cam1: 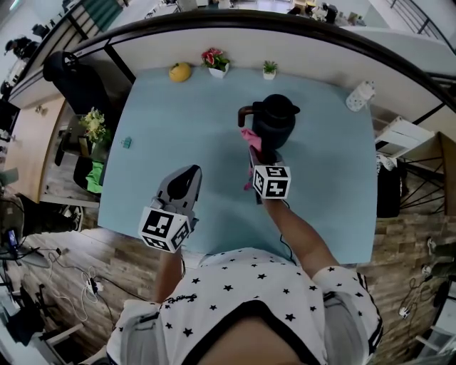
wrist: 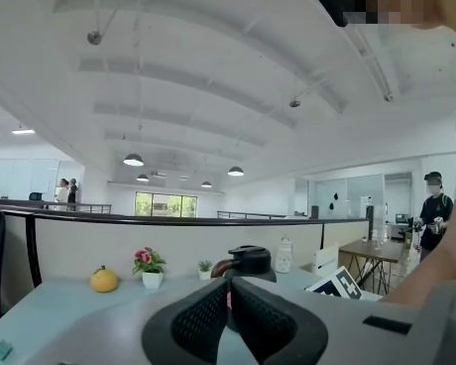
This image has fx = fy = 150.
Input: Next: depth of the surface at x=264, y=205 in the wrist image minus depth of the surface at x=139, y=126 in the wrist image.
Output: 1.39 m
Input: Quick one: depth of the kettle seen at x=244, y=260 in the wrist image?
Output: 0.31 m
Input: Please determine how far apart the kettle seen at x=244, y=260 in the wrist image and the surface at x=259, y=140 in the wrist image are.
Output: 5.32 m
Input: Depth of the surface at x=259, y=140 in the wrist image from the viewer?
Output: 5.25 m
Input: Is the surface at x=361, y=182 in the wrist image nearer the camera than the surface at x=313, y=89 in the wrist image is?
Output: no
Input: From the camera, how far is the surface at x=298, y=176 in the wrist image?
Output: 4.35 m
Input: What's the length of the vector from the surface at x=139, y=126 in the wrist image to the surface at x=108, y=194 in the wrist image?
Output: 3.12 m
